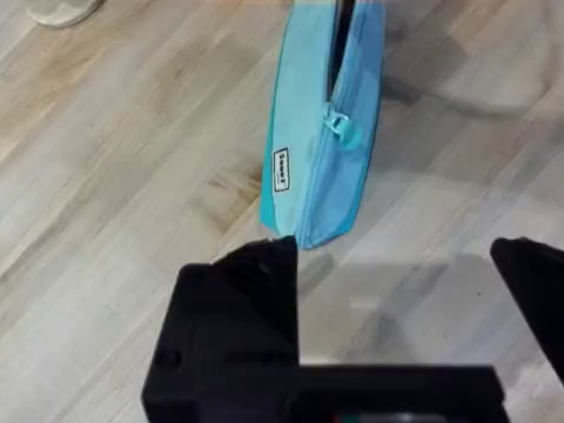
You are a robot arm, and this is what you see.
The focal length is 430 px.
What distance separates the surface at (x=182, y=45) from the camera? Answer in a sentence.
From where the picture was taken, the surface at (x=182, y=45) is about 42.5 centimeters away.
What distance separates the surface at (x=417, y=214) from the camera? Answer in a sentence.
From where the picture was taken, the surface at (x=417, y=214) is about 34.4 centimeters away.
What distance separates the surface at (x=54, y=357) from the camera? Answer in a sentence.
From where the picture was taken, the surface at (x=54, y=357) is about 39.0 centimeters away.
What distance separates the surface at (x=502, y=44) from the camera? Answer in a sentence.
From where the picture was taken, the surface at (x=502, y=44) is about 35.6 centimeters away.
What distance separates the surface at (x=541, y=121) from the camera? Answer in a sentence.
From where the picture was taken, the surface at (x=541, y=121) is about 33.7 centimeters away.
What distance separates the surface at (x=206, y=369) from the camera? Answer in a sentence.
From where the picture was taken, the surface at (x=206, y=369) is about 13.0 centimeters away.
